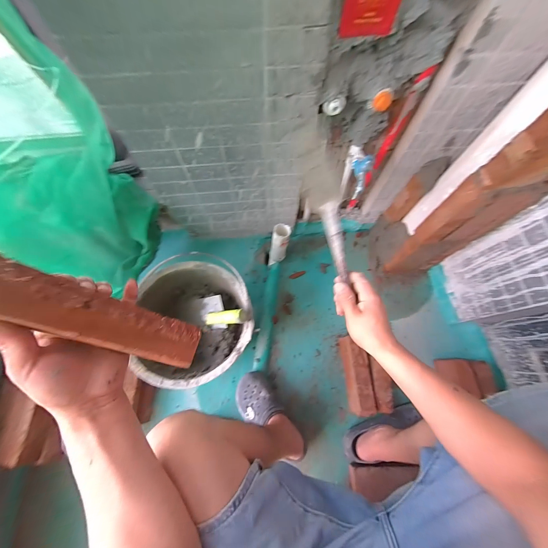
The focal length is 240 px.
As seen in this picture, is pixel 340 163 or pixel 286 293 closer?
pixel 340 163

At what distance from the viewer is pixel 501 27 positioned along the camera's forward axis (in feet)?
1.262

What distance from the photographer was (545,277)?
543mm

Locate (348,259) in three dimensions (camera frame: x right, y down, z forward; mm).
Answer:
(298, -57, 969)

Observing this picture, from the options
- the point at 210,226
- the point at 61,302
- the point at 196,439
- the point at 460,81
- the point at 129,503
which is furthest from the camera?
the point at 210,226

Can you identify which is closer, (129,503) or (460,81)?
(129,503)

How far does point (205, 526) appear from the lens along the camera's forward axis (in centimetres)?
28.3

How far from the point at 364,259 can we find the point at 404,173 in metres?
0.347

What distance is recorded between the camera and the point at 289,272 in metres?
0.915

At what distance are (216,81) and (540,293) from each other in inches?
32.20

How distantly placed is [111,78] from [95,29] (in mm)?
63

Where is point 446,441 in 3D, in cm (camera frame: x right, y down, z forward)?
(24.2, 23.4, 33.8)

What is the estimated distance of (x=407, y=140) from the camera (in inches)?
23.25

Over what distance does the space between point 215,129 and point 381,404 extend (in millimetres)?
805

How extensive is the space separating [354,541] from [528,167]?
25.80 inches

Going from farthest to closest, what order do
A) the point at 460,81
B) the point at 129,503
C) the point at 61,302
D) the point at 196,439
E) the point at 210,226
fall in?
the point at 210,226 → the point at 460,81 → the point at 196,439 → the point at 129,503 → the point at 61,302

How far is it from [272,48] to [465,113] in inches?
17.27

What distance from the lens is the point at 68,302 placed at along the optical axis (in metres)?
0.224

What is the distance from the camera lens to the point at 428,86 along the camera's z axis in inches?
19.36

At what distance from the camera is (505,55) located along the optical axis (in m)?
0.420

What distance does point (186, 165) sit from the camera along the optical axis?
1.889 ft

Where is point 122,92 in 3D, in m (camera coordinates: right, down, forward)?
(-0.259, -0.311, 0.414)

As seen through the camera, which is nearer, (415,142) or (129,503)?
(129,503)
